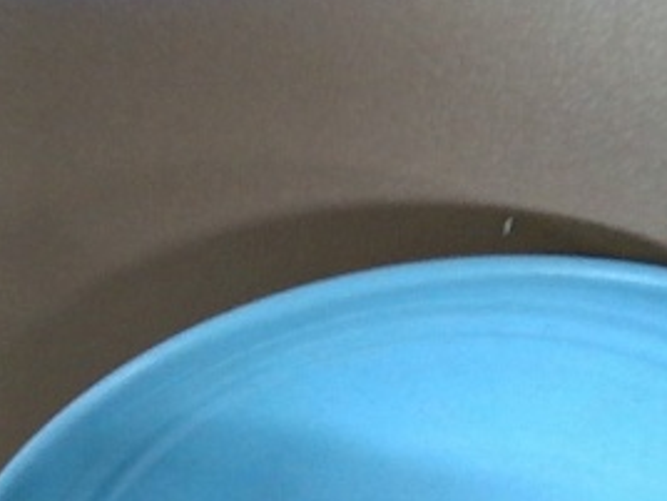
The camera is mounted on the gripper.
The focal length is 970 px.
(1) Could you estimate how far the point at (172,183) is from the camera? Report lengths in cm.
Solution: 15.1 centimeters
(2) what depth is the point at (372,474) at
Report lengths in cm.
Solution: 16.3 centimeters
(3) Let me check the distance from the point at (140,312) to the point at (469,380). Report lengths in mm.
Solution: 55 millimeters
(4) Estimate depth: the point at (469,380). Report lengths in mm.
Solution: 157 millimeters
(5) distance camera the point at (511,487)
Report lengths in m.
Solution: 0.163 meters
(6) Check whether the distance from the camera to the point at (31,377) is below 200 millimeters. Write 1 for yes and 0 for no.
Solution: 1
